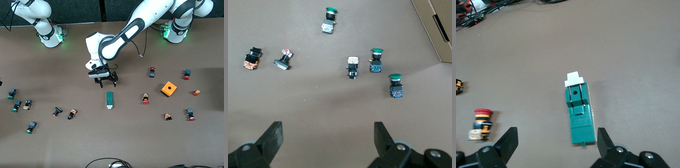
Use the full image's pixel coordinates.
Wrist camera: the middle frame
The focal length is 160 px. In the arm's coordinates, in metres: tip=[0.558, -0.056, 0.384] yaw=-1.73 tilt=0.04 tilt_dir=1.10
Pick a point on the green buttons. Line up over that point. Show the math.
Green buttons: pixel (376, 60)
Where the gripper would land: (336, 75)
Error right in the picture ~ 0.135 m
Error up in the picture ~ 0.054 m
Picture right, in the arm's axes = (cos(yaw), sin(yaw)) = (cos(-1.73), sin(-1.73)) = (-0.159, -0.987)
Picture up, in the arm's axes = (-sin(yaw), cos(yaw)) = (0.987, -0.159)
Move = error right * picture right + error up * picture up = 0.135 * (-0.159, -0.987) + 0.054 * (0.987, -0.159) = (0.032, -0.142) m
New position = tip + move = (0.558, -0.056) + (0.032, -0.142) = (0.590, -0.198) m
Distance to move = sqrt(0.032**2 + (-0.142)**2) = 0.146 m
Lined up before the move (within 0.02 m)? 0.146 >= 0.02, so no
